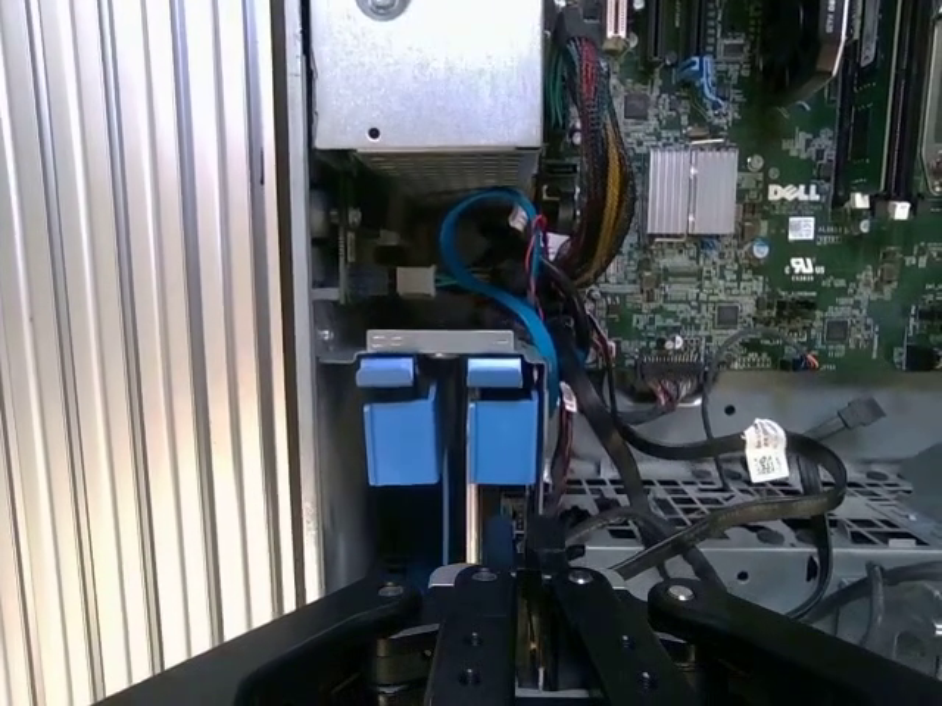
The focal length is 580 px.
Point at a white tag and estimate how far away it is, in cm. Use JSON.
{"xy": [767, 459], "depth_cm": 30.8}
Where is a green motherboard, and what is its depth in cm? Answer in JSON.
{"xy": [819, 264], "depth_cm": 29.8}
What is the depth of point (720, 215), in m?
0.289
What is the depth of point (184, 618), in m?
0.361
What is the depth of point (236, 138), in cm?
32.3
